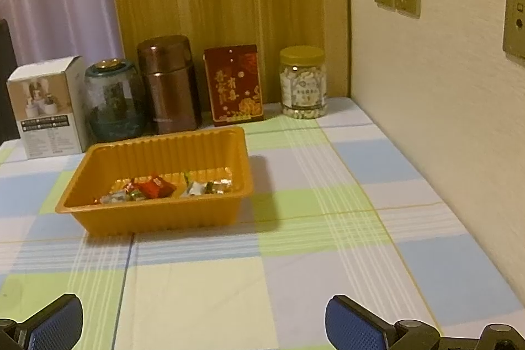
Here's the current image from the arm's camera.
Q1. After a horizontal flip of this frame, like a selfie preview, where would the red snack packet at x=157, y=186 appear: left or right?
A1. right

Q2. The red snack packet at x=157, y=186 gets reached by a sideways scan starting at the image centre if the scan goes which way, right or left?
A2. left

